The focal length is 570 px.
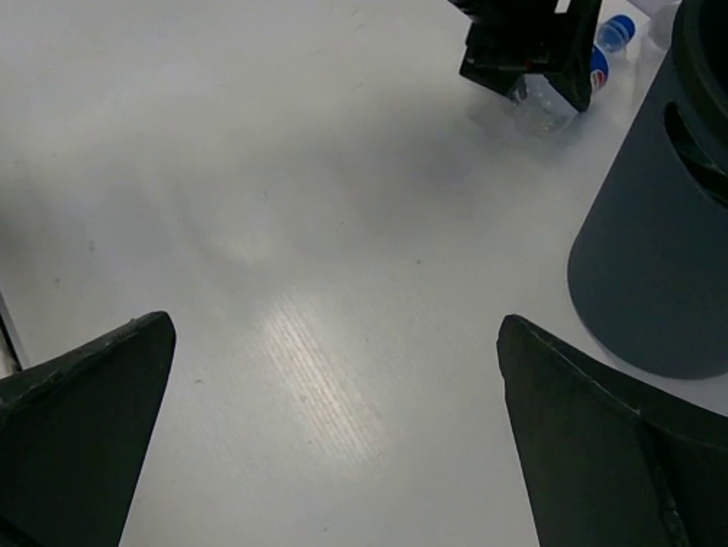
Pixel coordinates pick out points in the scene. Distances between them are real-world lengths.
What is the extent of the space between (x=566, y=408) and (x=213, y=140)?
503mm

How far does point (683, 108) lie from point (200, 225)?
38.2cm

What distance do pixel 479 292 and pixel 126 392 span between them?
37.7cm

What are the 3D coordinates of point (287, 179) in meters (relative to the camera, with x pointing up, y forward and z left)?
(0.087, 0.524, 0.071)

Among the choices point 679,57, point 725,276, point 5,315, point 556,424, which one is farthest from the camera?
point 5,315

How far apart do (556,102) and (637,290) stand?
0.703 feet

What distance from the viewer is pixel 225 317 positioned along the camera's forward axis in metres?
0.466

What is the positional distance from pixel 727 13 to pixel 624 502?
0.327 m

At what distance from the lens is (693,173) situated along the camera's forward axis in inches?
10.89

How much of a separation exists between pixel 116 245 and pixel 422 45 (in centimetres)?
36.7

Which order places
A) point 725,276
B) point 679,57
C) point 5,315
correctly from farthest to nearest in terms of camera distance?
point 5,315, point 725,276, point 679,57

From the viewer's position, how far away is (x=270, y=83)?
576mm

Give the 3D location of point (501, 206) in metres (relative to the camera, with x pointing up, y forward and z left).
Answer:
(0.060, 0.506, -0.121)

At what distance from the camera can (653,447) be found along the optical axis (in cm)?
7.3

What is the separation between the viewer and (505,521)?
396mm

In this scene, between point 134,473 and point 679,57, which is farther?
point 679,57

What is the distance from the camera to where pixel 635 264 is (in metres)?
0.353

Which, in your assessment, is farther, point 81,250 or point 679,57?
point 81,250

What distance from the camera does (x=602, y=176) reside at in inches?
20.39

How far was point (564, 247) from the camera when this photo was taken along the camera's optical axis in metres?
0.487

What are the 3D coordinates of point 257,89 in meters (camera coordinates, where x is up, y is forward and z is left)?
(0.188, 0.572, 0.109)

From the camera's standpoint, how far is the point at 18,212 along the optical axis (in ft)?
1.689

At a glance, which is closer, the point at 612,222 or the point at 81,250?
the point at 612,222
